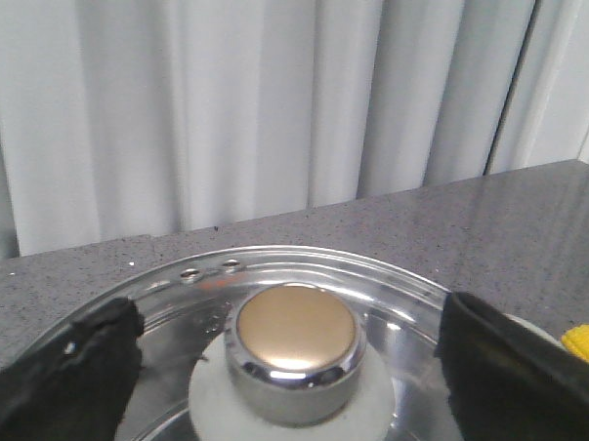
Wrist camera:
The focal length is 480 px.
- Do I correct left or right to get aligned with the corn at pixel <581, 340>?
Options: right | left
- right
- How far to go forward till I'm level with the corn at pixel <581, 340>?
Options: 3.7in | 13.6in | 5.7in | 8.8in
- 8.8in
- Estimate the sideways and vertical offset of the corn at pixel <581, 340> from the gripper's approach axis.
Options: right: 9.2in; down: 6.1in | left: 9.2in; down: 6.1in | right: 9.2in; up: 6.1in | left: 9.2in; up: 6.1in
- right: 9.2in; down: 6.1in
